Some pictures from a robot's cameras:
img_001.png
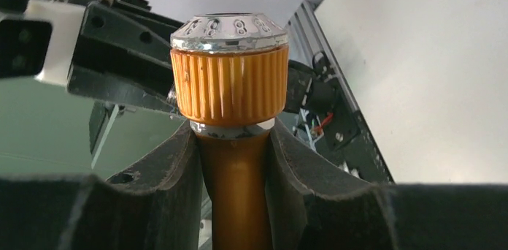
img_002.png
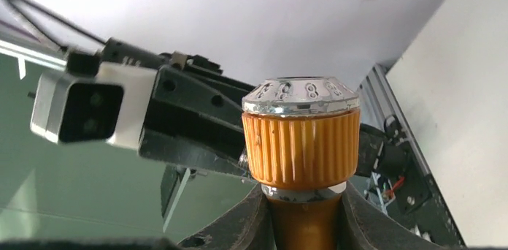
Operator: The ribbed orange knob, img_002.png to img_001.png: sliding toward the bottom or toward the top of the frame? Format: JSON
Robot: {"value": "toward the top"}
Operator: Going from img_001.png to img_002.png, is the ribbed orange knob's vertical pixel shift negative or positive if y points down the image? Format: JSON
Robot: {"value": "positive"}
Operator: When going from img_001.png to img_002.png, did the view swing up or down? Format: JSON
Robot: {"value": "up"}
